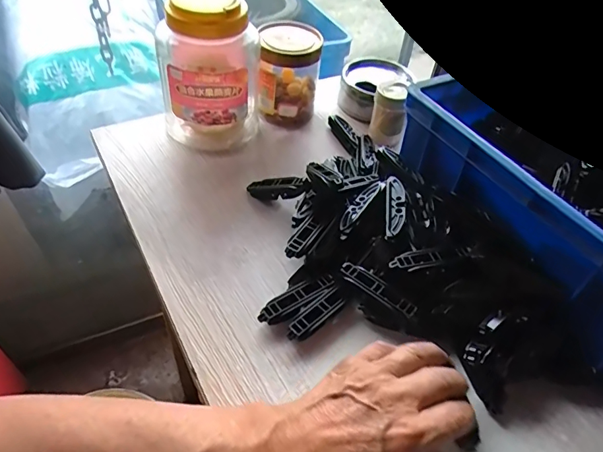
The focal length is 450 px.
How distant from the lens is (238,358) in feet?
1.259

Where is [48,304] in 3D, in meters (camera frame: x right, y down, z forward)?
(-0.649, 0.202, 1.160)

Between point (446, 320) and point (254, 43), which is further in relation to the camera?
point (254, 43)

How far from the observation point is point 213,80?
50.5 cm

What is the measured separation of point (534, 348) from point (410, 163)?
22.6 centimetres

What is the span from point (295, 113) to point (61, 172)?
0.588 meters

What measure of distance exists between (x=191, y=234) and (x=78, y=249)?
0.775 meters

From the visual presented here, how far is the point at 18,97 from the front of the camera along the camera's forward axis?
3.385ft

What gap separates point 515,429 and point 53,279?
3.612 feet

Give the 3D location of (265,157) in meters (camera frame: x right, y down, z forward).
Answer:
(-0.046, -0.088, 0.579)

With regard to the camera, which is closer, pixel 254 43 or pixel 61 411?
pixel 61 411

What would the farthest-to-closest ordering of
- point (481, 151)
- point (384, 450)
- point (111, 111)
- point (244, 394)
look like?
1. point (111, 111)
2. point (481, 151)
3. point (244, 394)
4. point (384, 450)

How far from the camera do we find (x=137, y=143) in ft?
1.862

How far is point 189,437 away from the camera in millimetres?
288

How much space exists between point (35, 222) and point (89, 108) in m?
0.286

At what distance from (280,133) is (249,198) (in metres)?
0.139

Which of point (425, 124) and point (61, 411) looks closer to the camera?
point (61, 411)

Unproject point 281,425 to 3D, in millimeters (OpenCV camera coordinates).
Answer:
(-14, 134, 305)

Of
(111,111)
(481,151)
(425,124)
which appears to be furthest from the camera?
(111,111)

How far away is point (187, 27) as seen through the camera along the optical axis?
45.8 cm

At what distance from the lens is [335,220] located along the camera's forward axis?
1.476ft

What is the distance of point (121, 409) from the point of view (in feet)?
0.991

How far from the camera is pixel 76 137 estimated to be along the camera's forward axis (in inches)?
41.29
